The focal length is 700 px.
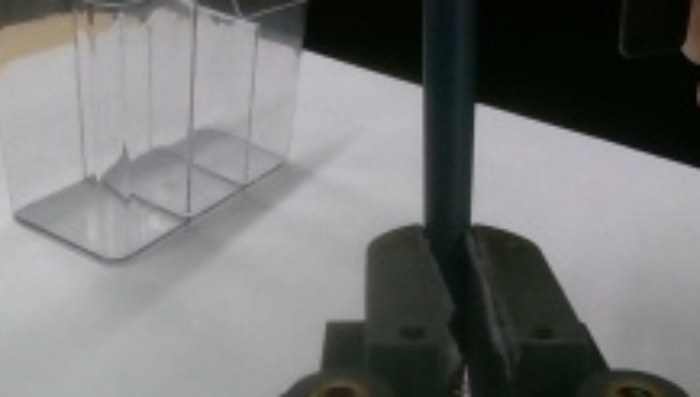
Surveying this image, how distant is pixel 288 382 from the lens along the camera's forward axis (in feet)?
0.757

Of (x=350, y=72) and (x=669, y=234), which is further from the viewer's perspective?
(x=350, y=72)

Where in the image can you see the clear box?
(140, 98)

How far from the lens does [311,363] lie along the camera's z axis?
0.240 meters

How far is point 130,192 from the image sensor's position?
0.264 metres

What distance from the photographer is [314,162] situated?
0.374 meters

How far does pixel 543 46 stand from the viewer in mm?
842

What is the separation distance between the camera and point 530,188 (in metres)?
0.384

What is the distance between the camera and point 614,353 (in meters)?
0.266

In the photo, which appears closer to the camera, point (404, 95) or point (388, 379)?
point (388, 379)

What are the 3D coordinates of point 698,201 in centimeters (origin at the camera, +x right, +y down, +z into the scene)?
(20.4, 0.2, 39.9)

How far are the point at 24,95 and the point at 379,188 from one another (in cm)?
16.8

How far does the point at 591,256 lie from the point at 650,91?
0.526 m

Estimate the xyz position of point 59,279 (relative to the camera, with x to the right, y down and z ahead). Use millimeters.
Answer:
(-107, 30, 262)

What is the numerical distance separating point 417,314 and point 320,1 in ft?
3.313

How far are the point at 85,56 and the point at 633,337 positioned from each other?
0.231 m

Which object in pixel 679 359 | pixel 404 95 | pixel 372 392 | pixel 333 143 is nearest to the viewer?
pixel 372 392

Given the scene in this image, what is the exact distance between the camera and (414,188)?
36.3cm
